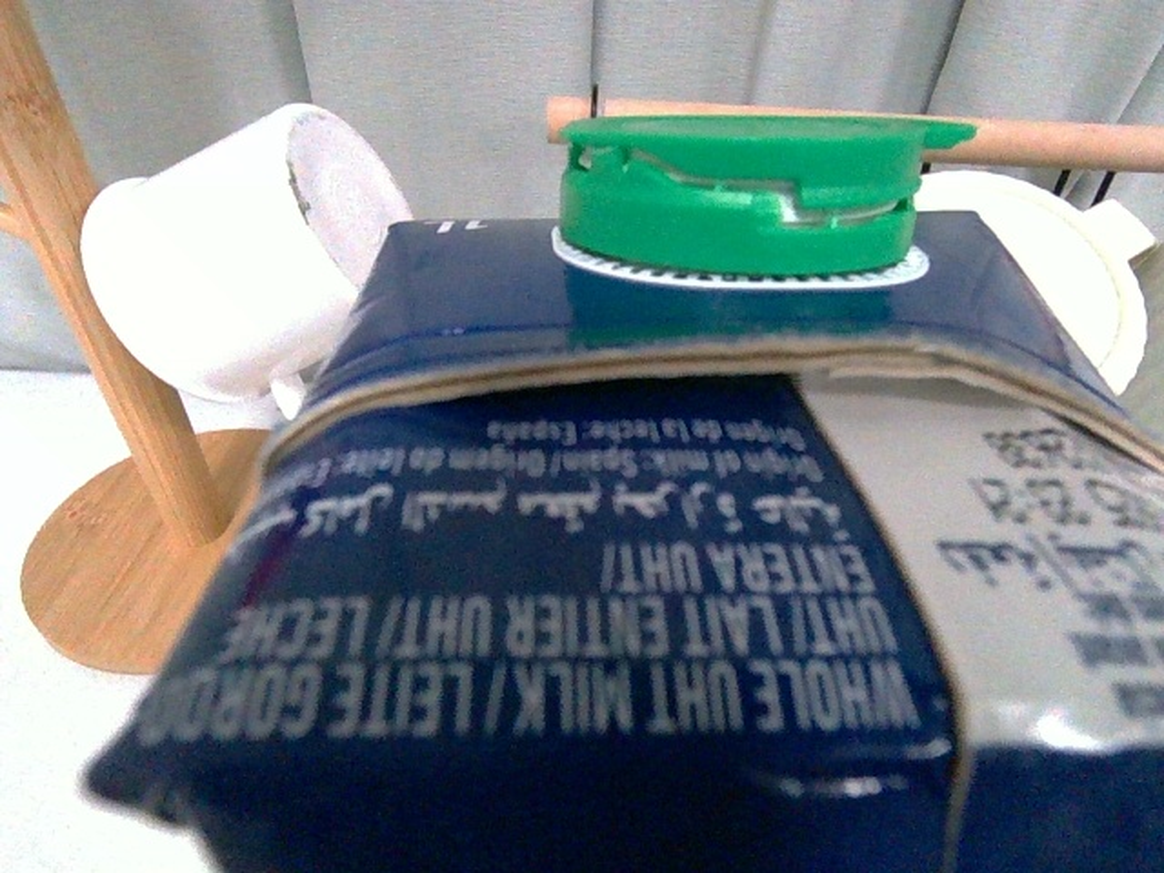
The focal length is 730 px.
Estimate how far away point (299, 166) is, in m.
0.19
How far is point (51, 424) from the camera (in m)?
0.36
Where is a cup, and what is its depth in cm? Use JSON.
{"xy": [1073, 253], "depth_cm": 17.9}
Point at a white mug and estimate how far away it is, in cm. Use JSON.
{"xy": [228, 262], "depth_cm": 18.7}
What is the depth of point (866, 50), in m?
0.27
